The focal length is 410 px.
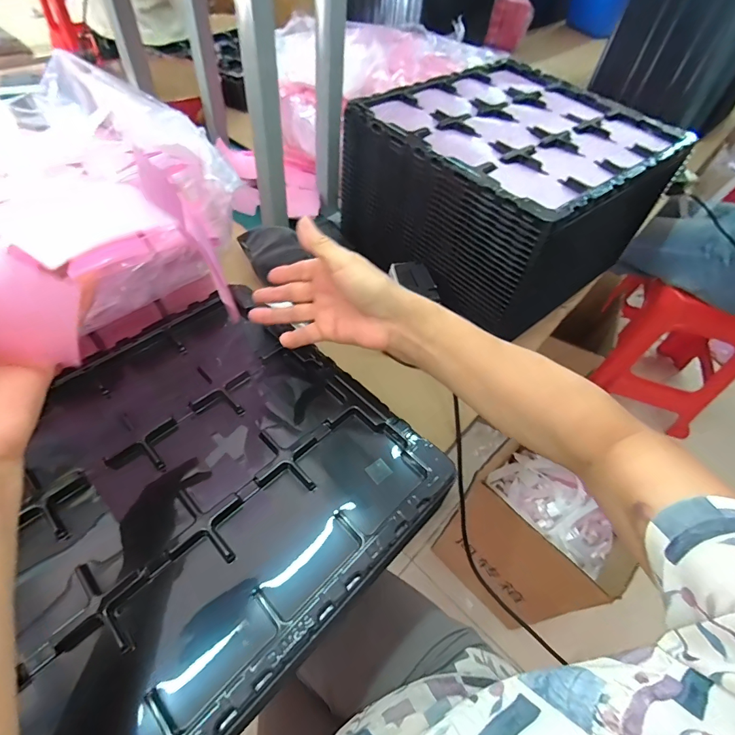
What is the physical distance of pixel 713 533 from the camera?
0.242m

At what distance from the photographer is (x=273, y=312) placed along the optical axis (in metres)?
0.409

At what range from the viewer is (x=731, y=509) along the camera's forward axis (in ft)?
0.827

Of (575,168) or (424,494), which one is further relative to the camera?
(575,168)

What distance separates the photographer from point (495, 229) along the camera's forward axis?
1.475ft

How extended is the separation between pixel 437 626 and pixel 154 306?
20.84 inches

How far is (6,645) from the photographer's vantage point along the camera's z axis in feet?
0.657

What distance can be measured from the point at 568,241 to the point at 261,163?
43.9cm

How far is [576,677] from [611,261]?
23.01 inches

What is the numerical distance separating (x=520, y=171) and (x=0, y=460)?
54.4 centimetres

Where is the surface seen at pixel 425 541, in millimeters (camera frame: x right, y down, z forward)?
(154, 461, 1083)

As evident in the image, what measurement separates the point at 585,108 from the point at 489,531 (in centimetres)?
74.0

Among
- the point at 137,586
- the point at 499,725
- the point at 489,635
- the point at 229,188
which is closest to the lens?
the point at 499,725

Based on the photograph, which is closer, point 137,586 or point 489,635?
point 137,586

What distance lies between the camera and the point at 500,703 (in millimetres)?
272

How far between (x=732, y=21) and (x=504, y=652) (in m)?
1.654

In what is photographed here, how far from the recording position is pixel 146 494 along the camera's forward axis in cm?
47.6

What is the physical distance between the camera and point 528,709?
26.3 cm

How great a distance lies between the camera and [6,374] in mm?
234

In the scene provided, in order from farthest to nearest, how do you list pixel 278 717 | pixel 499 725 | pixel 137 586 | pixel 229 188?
pixel 278 717, pixel 229 188, pixel 137 586, pixel 499 725

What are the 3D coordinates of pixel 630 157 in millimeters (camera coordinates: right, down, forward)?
(335, -268, 519)

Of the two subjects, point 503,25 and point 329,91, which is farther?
point 503,25

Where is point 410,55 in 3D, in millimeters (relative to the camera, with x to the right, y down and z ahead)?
(70, -504, 658)
